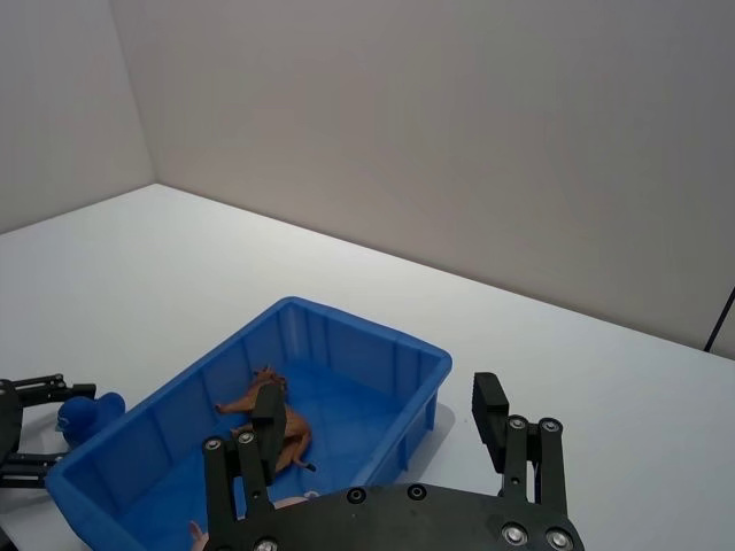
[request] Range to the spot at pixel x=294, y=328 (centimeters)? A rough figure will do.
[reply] That's 45 centimeters.
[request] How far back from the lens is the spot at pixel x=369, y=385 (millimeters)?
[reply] I'd say 425 millimeters.
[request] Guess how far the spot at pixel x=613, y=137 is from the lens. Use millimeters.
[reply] I'd say 427 millimeters.
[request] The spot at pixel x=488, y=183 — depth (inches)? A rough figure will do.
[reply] Roughly 21 inches.
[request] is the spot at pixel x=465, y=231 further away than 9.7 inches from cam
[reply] Yep
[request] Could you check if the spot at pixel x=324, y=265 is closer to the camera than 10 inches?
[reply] Nope
